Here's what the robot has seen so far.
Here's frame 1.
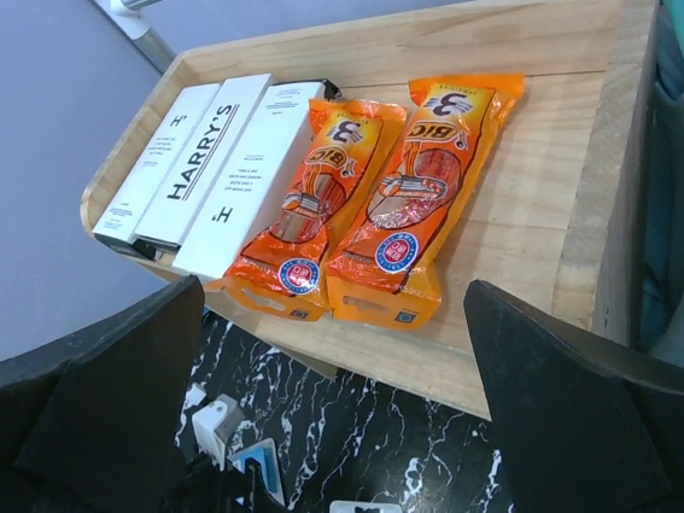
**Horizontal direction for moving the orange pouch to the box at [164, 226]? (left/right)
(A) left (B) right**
A

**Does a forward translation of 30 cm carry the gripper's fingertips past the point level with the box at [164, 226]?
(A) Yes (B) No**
A

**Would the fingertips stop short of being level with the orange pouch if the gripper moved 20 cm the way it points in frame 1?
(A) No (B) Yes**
A

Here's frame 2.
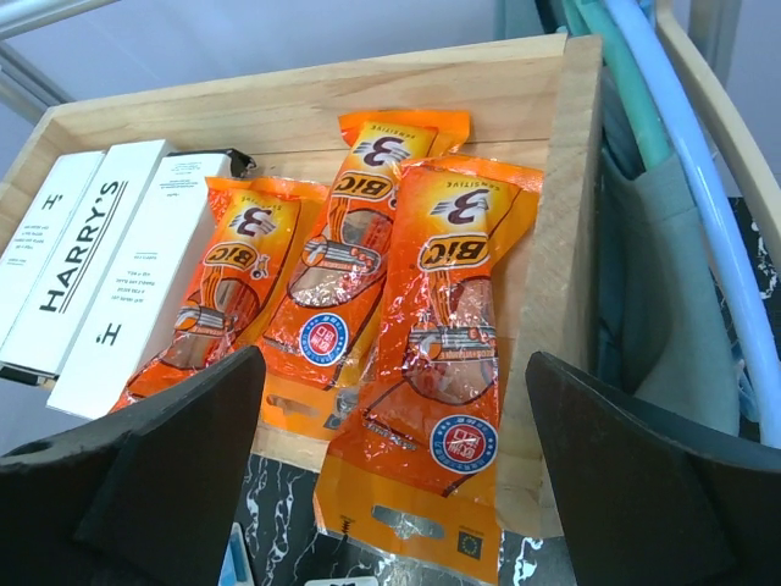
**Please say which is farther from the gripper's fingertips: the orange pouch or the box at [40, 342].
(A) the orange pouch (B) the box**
B

